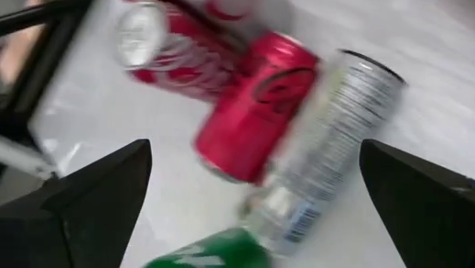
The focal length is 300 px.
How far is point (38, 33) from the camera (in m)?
0.469
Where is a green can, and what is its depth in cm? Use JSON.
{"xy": [228, 250], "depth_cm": 22.1}
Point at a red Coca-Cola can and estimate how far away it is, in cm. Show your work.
Position in the image: (273, 79)
Edge pixels: (219, 173), (294, 40)
Span in pixels = √((294 − 219)² + (173 − 40)²) = 153 px
Real span ≈ 11.7 cm
Depth = focal length × real span / span in pixels = 300 × 11.7 / 153 = 22.9 cm
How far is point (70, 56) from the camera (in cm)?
46.1
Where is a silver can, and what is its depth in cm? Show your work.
Position in the image: (348, 107)
Edge pixels: (257, 240), (378, 62)
Span in pixels = √((378 − 257)² + (240 − 62)²) = 215 px
Real span ≈ 14.9 cm
Depth = focal length × real span / span in pixels = 300 × 14.9 / 215 = 20.8 cm
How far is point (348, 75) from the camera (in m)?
0.202
